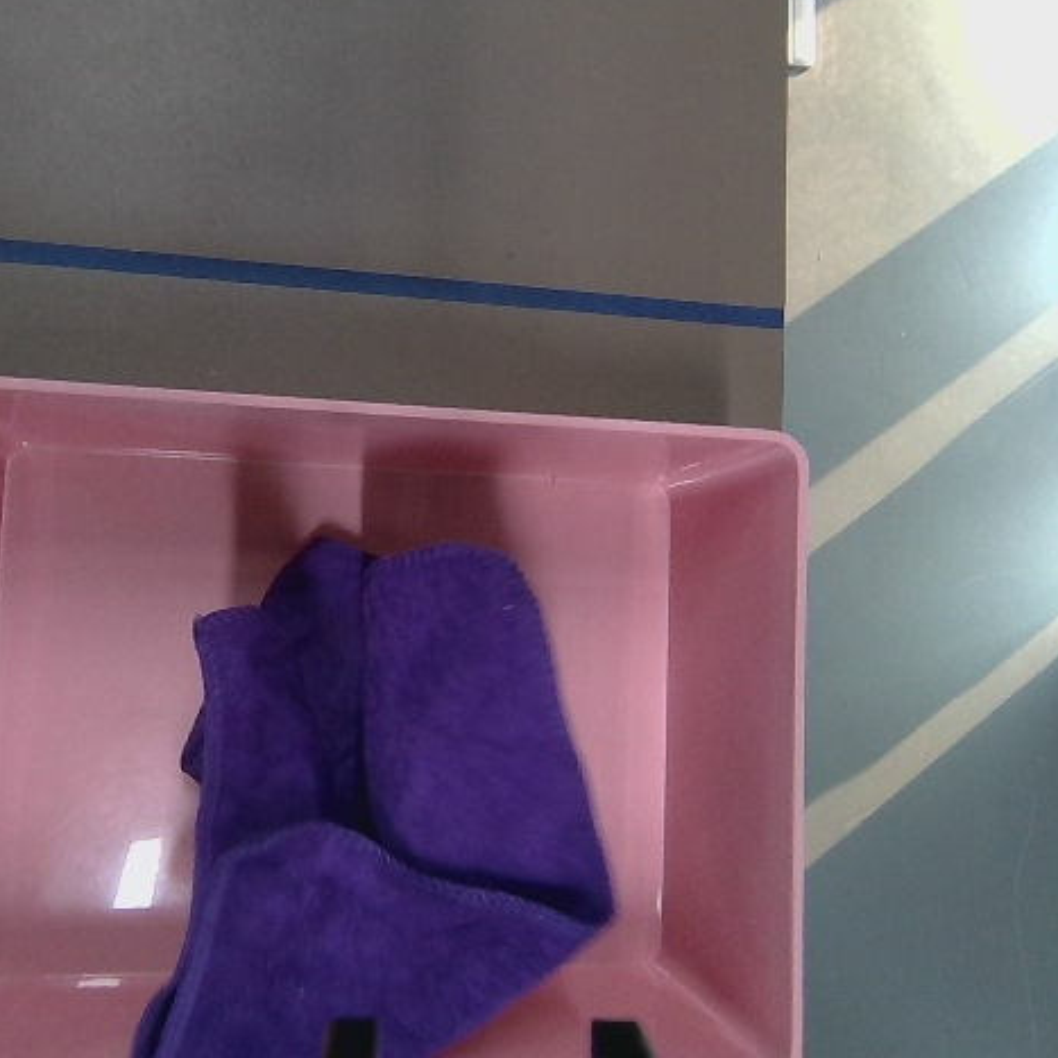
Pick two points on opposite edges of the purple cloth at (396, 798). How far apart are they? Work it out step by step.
True span ≈ 15.1 cm
Edge pixels: (202, 798), (587, 798)
Apparent span = 587 - 202 = 385 px
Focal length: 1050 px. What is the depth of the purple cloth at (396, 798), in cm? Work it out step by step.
Depth = focal length · true span / apparent span = 1050 · 15.1 / 385 = 41.2 cm
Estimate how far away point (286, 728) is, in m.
0.416
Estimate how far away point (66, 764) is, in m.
0.440
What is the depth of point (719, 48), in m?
0.517
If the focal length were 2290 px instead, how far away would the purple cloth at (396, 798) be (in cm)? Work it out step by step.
Depth = focal length · true span / apparent span = 2290 · 15.1 / 385 = 89.8 cm
